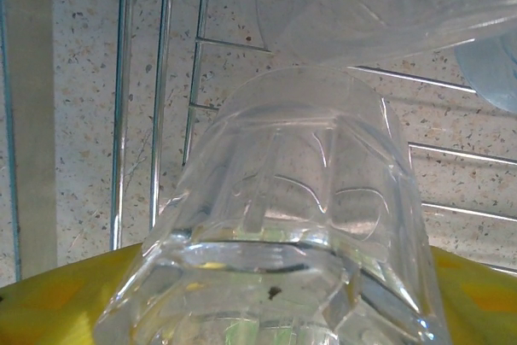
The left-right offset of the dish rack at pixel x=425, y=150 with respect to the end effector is 83mm to the right.
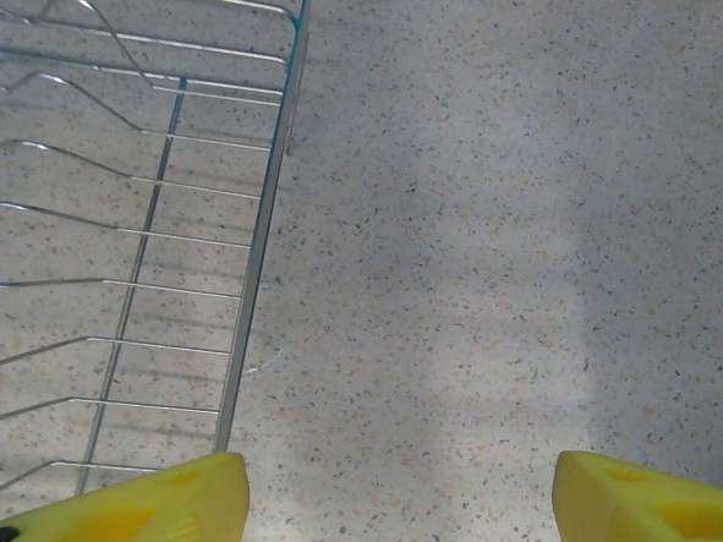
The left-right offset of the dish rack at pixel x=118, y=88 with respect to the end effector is 182mm to the left.
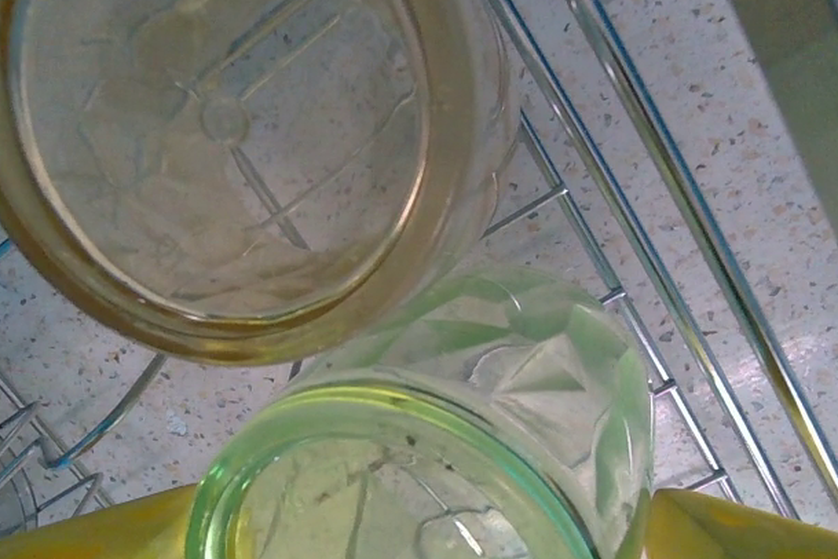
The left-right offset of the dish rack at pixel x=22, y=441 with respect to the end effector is 161mm to the left.
